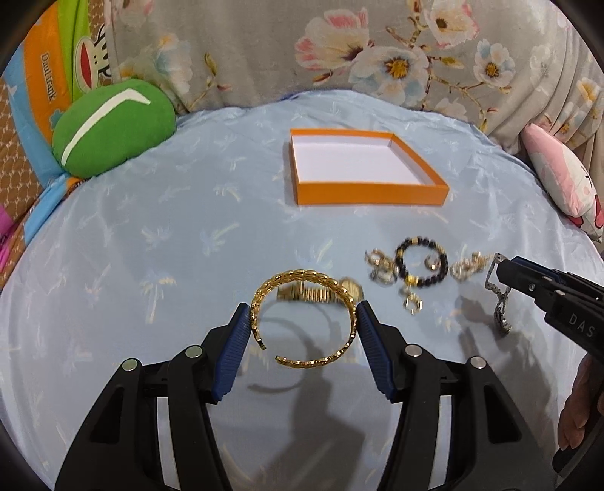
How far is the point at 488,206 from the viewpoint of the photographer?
289mm

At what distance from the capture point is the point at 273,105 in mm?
512

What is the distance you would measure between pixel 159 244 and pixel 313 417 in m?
0.22

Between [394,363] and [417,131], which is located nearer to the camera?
[394,363]

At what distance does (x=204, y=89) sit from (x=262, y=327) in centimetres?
62.2

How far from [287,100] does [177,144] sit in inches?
11.84

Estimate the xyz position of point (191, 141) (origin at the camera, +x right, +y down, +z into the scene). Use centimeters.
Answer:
(-23.2, -21.9, 41.6)

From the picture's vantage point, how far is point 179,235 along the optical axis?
23.0 centimetres

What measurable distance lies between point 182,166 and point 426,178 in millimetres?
401

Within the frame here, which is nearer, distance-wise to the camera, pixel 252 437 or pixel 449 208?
pixel 252 437

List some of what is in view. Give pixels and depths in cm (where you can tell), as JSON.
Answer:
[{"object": "green cushion", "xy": [113, 128]}, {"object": "empty orange box", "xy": [372, 193], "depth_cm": 26.1}, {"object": "silver watch", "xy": [500, 302]}, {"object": "gold woven cuff bracelet", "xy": [302, 278]}, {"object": "pink pillow", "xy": [563, 178]}, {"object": "floral grey fabric", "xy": [340, 49], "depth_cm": 40.7}]

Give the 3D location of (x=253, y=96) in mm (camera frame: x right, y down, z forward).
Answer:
(-129, -396, 518)

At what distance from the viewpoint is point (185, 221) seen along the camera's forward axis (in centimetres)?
24.7

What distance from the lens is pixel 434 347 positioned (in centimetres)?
14.7

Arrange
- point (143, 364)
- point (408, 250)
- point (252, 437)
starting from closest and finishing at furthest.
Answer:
point (252, 437) → point (143, 364) → point (408, 250)

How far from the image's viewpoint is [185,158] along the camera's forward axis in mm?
368

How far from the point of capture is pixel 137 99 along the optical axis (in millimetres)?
392

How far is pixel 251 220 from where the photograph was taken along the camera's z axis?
24.9 cm
